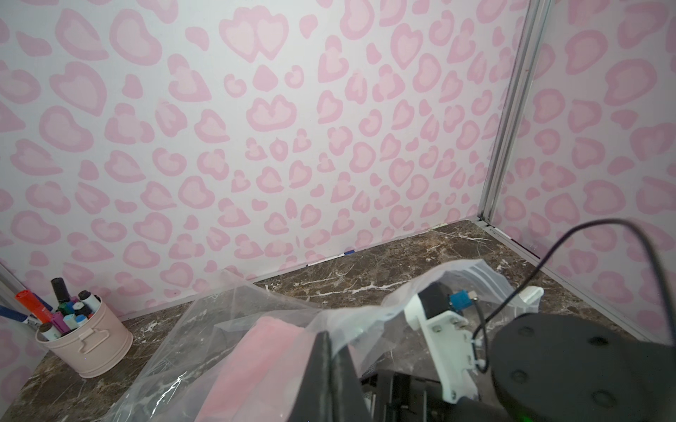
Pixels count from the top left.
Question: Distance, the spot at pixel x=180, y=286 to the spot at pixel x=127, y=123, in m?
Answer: 0.371

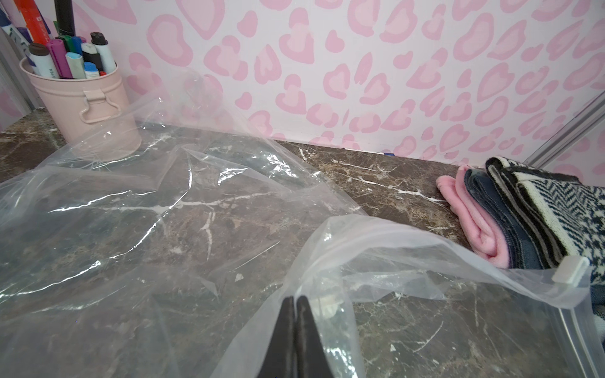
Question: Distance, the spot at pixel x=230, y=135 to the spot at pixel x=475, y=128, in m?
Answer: 0.598

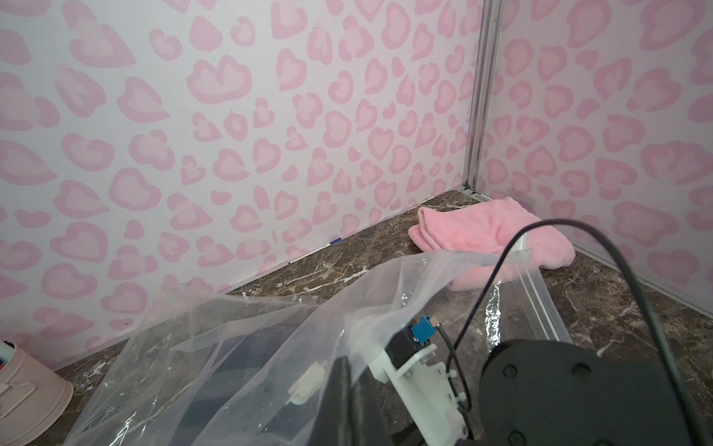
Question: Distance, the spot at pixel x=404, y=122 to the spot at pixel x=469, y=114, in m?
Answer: 0.213

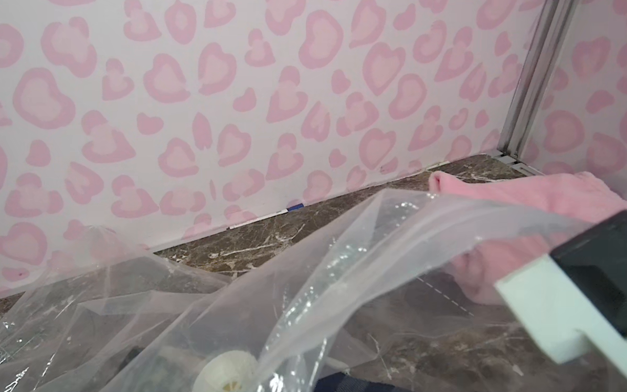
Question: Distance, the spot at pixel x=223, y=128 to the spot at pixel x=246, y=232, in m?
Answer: 0.161

